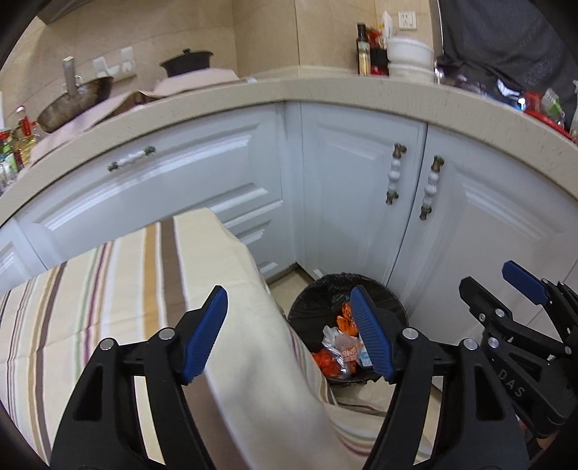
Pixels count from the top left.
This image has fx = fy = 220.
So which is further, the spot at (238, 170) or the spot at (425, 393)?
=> spot at (238, 170)
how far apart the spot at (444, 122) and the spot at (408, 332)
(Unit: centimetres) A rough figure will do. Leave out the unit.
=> 30
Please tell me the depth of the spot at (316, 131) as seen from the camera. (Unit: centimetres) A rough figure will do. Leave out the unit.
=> 50
